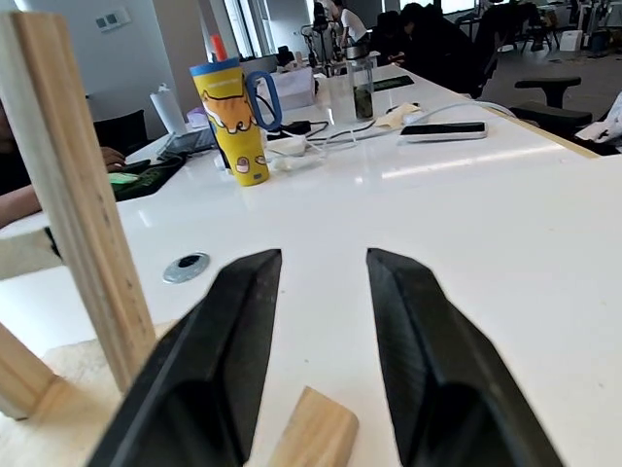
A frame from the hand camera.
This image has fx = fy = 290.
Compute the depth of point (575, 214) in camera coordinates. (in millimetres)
Looks like 303mm.
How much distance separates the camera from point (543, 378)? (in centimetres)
I'd estimate 17.9cm.
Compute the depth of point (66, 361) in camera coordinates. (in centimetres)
Maybe 24.1cm.
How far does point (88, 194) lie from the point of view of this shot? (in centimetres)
I'd say 15.5cm.
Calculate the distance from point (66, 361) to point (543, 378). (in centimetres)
Close to 34.9cm.
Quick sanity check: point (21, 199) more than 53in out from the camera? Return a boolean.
False
